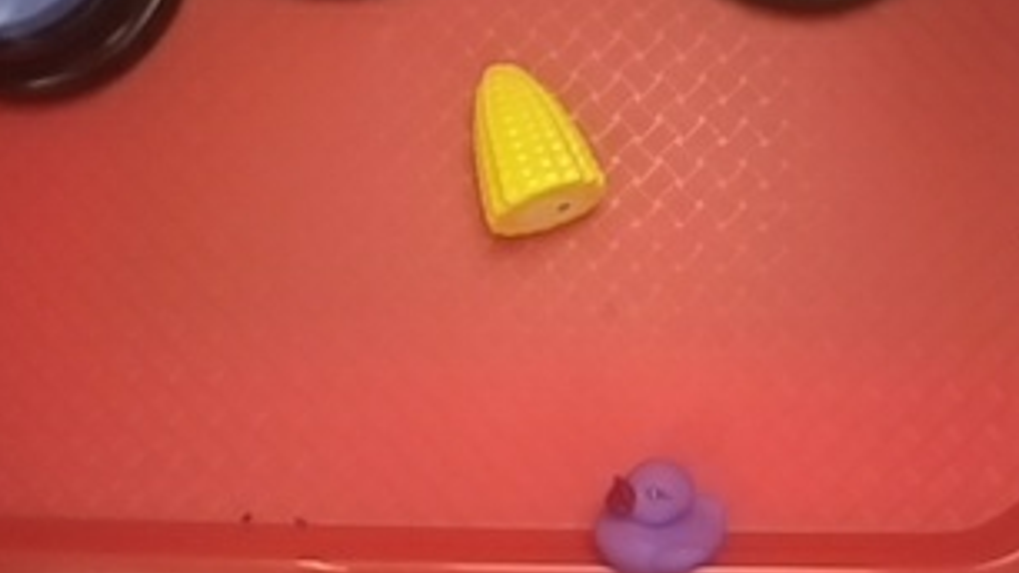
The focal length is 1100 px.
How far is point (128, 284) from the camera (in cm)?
29.0
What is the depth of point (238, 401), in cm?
29.0
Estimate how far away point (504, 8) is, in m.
0.296
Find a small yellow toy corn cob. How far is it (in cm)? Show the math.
Position in the image: (537, 178)
Endpoints: (541, 84), (541, 231)
Apparent span = 231 - 84 = 147 px
Physical span ≈ 3.6 cm
Distance = focal length × physical span / apparent span = 1100 × 3.6 / 147 = 26.9 cm
